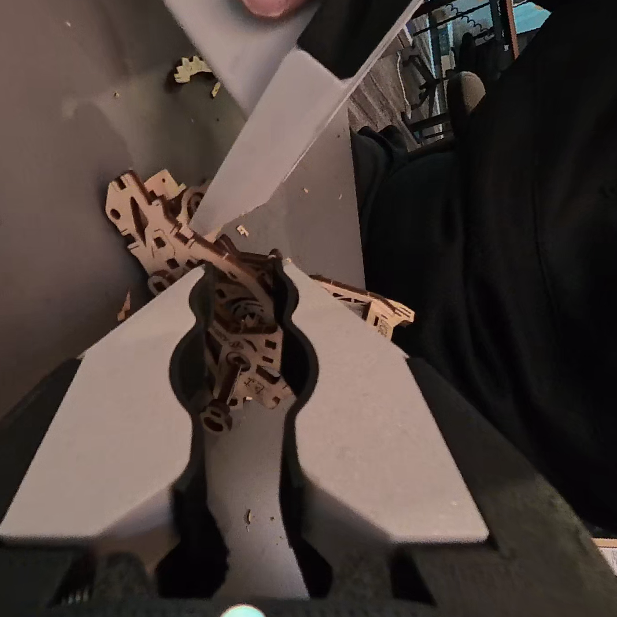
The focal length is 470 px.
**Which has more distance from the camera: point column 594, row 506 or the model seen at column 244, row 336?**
point column 594, row 506

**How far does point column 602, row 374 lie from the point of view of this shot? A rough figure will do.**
31 cm

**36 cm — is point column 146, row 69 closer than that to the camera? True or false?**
true

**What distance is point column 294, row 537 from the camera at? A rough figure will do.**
22 cm

